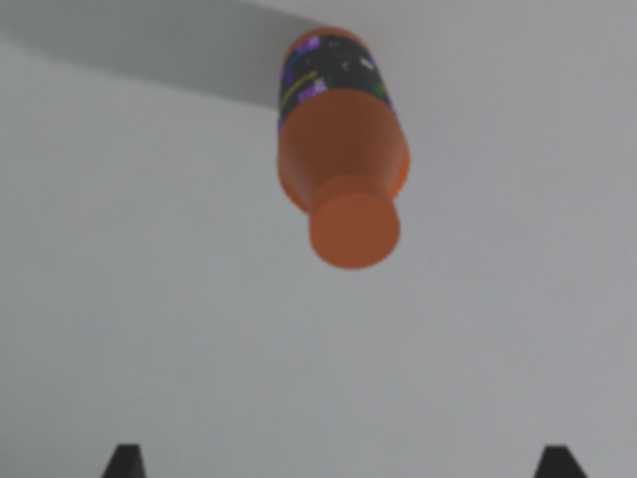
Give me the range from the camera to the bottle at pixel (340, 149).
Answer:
20.7 cm
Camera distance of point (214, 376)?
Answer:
45.0 cm
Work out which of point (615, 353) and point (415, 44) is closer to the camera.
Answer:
Point (415, 44)
